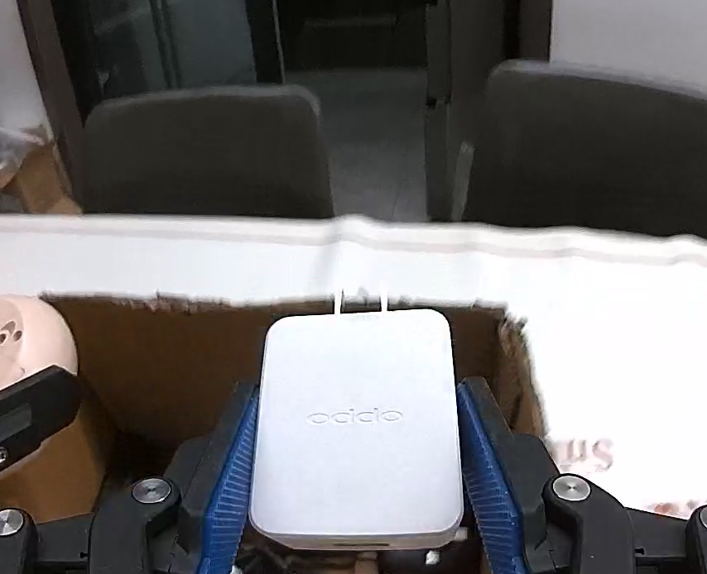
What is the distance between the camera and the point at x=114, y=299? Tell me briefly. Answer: Looks like 8.6 inches.
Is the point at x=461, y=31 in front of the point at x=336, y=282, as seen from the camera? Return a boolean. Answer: False
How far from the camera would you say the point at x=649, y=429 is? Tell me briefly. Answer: Estimated at 11.8 inches.
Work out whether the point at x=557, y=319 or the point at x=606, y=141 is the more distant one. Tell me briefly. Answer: Probably the point at x=606, y=141.
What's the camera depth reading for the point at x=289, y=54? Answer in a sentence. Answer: It's roughly 118.1 inches from the lens.
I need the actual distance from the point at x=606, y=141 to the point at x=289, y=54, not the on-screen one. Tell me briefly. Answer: About 112.2 inches.
